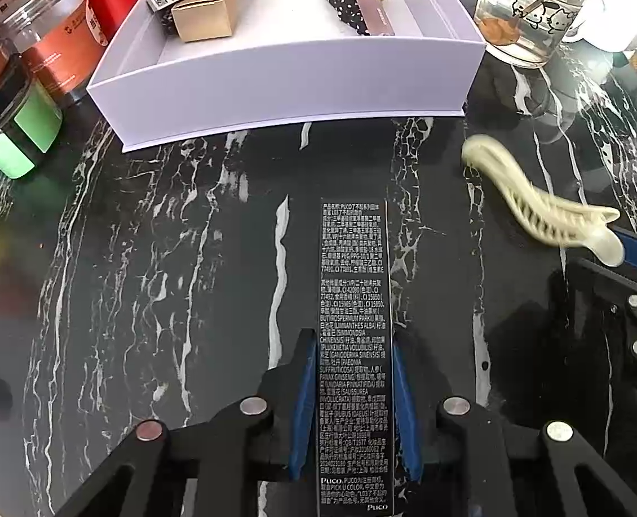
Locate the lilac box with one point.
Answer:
(291, 89)

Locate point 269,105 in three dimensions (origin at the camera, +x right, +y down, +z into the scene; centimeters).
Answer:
(-2.9, -8.6, 18.0)

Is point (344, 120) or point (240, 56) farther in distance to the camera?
point (344, 120)

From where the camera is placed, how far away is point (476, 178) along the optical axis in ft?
0.581

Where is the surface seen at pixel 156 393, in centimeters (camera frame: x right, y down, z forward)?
(-7.9, 6.5, 14.4)

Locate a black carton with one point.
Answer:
(353, 353)

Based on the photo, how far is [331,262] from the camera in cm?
12.0

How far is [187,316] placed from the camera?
157mm

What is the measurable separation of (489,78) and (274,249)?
198 mm

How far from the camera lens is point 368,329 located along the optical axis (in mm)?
112

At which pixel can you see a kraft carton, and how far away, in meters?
(208, 7), 0.197 meters

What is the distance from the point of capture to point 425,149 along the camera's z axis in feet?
0.605

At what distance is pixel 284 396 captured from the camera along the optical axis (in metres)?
0.087

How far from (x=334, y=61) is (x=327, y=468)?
0.177m

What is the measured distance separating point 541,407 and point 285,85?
0.211m

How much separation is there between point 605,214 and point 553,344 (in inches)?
3.16

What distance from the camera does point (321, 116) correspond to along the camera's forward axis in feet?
0.629

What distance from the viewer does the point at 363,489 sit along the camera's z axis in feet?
0.305

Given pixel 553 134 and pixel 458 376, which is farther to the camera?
pixel 553 134

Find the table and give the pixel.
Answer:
(127, 263)
